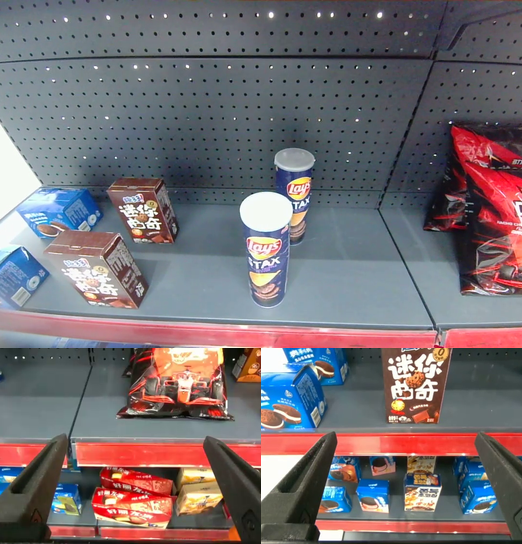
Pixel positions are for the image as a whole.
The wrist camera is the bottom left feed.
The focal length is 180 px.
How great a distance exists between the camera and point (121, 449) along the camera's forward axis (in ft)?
0.993

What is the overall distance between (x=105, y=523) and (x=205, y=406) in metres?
0.462

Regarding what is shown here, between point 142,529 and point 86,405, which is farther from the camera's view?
point 142,529

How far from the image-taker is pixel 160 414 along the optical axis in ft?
1.042

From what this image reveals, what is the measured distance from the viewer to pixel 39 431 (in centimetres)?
29.5

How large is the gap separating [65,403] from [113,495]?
30.0 cm

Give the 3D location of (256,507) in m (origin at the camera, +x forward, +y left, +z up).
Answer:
(0.074, -0.052, -0.025)

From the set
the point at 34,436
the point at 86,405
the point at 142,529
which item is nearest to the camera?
the point at 34,436

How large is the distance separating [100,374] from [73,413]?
0.524ft

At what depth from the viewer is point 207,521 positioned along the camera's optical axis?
1.980 ft

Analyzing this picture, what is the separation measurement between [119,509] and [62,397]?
1.134 feet

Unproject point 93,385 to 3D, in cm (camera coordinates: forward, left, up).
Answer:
(39.9, 8.4, 13.7)

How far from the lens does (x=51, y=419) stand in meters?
0.315

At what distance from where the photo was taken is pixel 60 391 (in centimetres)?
37.8

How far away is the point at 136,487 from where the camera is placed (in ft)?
1.805

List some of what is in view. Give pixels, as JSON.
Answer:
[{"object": "red-and-black foil chip bag", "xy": [176, 383]}]

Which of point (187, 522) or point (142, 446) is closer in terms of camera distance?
point (142, 446)

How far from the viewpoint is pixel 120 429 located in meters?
0.306
